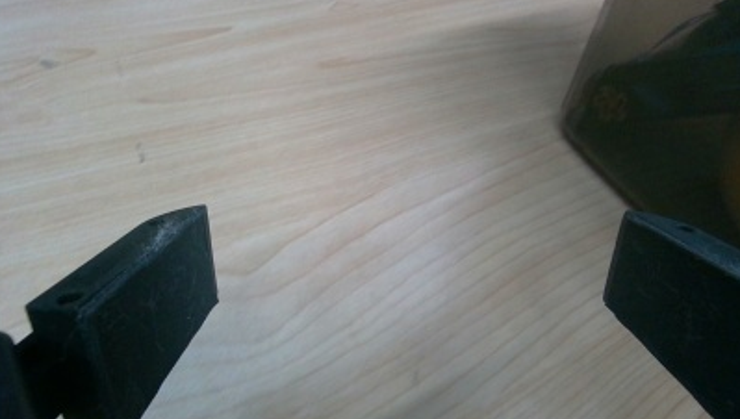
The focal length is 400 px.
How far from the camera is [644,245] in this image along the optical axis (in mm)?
79

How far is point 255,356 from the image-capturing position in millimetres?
126

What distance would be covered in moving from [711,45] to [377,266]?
0.14m

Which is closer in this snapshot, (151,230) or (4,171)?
(151,230)

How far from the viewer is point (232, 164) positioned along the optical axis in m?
0.17

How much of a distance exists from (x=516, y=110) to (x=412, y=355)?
5.58 inches

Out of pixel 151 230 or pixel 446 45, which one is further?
pixel 446 45

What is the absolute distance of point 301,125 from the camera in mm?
191

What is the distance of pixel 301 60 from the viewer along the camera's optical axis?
0.22m

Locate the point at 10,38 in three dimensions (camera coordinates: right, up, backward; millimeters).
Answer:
(-193, 92, -216)

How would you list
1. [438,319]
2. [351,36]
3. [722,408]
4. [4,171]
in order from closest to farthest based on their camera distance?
[722,408] < [438,319] < [4,171] < [351,36]

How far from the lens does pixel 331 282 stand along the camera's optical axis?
0.469 feet

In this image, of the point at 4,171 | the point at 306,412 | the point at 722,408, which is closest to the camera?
the point at 722,408

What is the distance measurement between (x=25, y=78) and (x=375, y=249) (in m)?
0.19

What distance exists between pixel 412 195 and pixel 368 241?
30 millimetres

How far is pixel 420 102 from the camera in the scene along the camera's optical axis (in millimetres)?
207

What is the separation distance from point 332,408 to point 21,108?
0.637 ft

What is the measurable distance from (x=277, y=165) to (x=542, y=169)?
12.0 cm

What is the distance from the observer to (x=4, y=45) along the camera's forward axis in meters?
0.21

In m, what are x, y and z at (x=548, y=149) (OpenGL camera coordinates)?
(0.086, 0.029, -0.194)

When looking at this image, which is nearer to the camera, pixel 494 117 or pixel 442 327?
pixel 442 327

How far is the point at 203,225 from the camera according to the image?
0.277 ft

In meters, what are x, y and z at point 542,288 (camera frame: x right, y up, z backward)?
(0.064, -0.029, -0.148)
